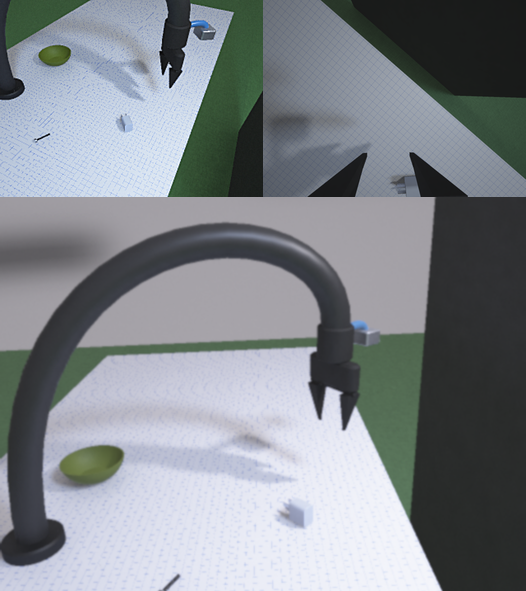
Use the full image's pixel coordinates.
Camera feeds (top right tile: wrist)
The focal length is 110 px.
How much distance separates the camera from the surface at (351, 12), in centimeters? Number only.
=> 109.4
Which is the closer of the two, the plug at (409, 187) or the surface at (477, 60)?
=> plug at (409, 187)
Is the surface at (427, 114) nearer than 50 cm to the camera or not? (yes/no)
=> Yes
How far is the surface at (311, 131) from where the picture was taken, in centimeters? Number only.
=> 24.5
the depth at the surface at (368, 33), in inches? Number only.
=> 43.4
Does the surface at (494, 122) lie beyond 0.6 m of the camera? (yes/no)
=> Yes
